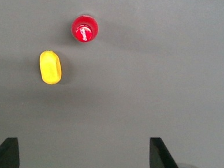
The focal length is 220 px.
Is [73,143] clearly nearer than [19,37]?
No

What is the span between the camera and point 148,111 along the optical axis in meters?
0.614

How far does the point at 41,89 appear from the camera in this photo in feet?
1.833

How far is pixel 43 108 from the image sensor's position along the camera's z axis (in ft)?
1.892

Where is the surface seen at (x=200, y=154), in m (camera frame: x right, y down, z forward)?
(0.255, 0.205, 0.681)

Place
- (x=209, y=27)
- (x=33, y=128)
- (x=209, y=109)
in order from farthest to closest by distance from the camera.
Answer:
(x=209, y=109) → (x=33, y=128) → (x=209, y=27)

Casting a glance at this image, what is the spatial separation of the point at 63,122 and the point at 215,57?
0.430 m

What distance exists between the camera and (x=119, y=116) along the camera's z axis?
0.610 meters

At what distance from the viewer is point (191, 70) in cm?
58.6

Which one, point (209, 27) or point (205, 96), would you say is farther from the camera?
point (205, 96)

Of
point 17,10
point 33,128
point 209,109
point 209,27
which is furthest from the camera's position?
point 209,109

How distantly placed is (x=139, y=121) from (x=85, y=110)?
15.0 centimetres

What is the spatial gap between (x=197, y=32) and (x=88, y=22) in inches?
11.92

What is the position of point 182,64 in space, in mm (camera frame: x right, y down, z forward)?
(177, -49, 578)

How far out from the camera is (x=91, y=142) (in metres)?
0.626

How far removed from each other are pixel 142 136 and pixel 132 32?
29.2cm

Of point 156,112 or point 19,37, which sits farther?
point 156,112

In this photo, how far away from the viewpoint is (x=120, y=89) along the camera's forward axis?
1.913 feet

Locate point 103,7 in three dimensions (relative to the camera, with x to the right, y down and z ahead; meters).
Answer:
(-0.021, -0.180, 0.507)

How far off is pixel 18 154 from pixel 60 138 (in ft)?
1.582

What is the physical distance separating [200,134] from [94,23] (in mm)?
448

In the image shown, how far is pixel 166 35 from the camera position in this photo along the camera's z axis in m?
0.548

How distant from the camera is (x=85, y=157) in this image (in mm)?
642
